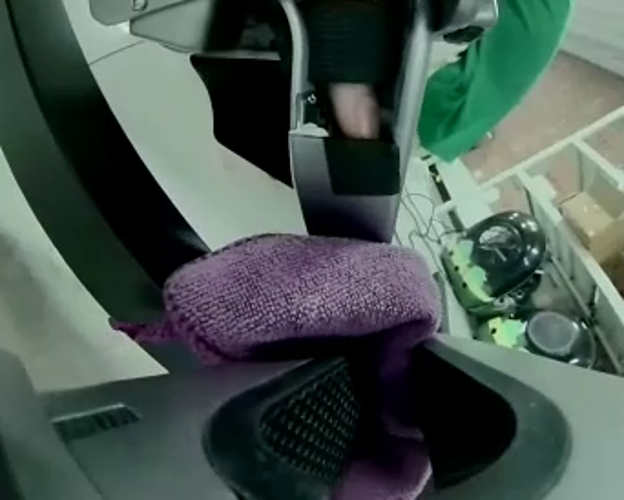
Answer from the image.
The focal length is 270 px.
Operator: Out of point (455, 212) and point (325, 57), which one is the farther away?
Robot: point (455, 212)
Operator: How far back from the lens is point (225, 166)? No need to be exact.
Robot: 12 inches
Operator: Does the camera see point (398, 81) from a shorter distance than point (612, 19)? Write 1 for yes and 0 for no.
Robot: 1
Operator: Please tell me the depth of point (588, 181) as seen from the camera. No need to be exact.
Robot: 43 inches
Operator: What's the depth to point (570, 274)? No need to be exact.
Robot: 48 inches
